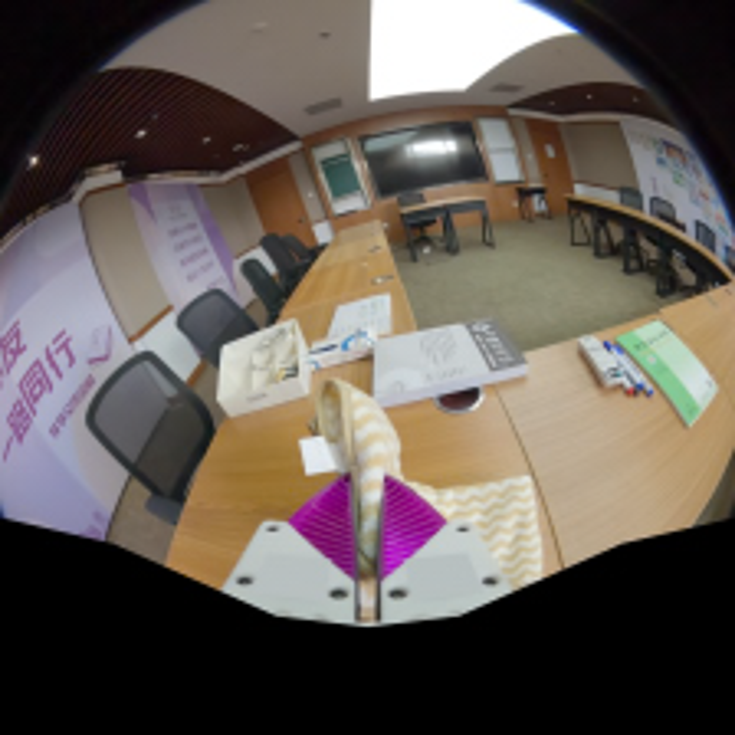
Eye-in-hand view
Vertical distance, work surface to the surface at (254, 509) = 0 mm.
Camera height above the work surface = 342 mm.
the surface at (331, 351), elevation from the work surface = 31 mm.
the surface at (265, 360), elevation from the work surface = 75 mm.
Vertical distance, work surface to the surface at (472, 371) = 27 mm.
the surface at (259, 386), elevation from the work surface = 47 mm.
